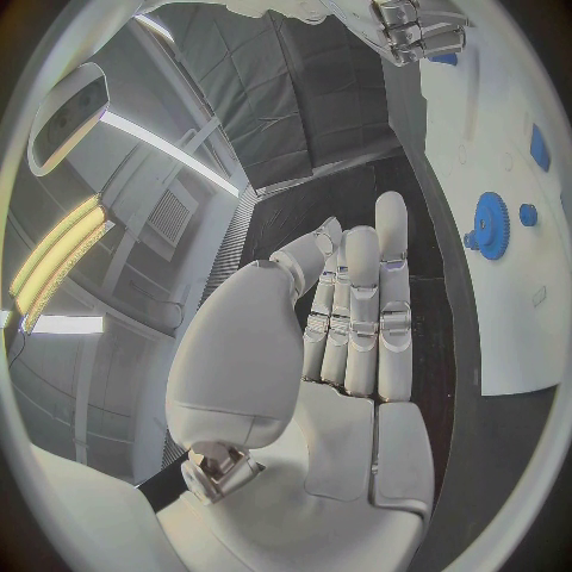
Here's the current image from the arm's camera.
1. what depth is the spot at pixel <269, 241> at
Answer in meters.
About 1.110 meters.
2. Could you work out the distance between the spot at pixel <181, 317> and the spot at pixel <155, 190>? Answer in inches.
About 43.3 inches.
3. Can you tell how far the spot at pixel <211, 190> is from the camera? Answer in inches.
About 76.7 inches.
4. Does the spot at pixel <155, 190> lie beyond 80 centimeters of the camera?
Yes.
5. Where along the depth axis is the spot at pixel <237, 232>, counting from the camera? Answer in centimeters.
About 137.4 centimeters.
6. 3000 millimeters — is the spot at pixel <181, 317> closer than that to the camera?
Yes.
